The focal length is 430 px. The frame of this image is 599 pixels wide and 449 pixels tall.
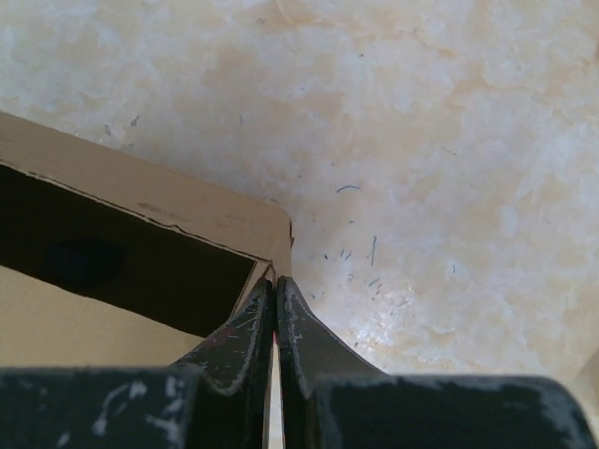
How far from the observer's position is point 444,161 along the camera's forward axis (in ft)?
1.144

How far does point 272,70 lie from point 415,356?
26.3cm

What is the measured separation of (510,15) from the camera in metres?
0.343

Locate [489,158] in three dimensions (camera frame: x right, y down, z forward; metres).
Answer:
(0.152, -0.053, 0.347)

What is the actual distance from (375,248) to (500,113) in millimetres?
146

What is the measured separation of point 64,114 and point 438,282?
346mm

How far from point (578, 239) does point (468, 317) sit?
0.106m

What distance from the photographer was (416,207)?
35.1 centimetres

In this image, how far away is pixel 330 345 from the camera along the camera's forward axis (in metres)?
0.089

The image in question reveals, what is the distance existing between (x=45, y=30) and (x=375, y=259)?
13.49 inches

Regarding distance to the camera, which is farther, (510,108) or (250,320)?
(510,108)

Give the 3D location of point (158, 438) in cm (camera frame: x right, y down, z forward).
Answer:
(-1.0, 1.5, 3.0)

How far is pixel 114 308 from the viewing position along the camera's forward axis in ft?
0.570

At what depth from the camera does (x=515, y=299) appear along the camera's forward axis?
13.75 inches

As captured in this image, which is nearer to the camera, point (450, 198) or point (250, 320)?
point (250, 320)

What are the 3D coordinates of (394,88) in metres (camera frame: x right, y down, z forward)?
(0.077, -0.109, 0.349)

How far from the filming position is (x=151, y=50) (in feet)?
1.171

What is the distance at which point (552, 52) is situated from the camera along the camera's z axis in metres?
0.342

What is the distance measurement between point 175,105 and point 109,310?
22.9 centimetres

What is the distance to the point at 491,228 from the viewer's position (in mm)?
348
